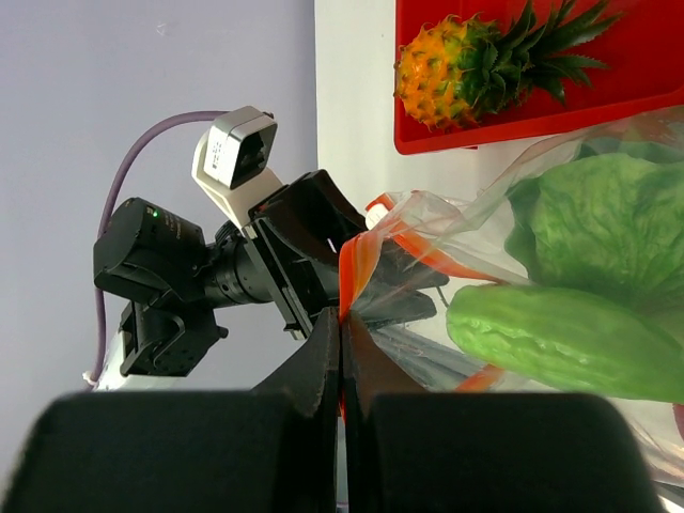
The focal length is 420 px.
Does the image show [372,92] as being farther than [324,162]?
No

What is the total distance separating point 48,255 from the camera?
2.286ft

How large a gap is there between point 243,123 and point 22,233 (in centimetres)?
62.9

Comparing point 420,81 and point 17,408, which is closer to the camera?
point 420,81

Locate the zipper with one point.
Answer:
(355,267)

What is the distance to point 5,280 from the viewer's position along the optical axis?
0.676m

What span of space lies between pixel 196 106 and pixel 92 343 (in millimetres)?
470

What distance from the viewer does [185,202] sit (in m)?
0.782

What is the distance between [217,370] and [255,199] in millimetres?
665

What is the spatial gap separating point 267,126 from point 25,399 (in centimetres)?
74.3

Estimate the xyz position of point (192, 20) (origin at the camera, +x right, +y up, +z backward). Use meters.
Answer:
(-0.278, 0.436, -0.751)

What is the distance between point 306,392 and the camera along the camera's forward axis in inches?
2.96

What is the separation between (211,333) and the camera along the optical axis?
0.347 metres

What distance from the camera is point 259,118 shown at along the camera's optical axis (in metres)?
0.267

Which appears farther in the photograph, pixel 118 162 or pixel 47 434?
pixel 118 162

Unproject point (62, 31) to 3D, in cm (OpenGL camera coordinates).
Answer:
(-45.7, 37.0, -66.7)

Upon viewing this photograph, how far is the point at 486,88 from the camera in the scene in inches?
13.70

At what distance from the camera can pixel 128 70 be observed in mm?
715
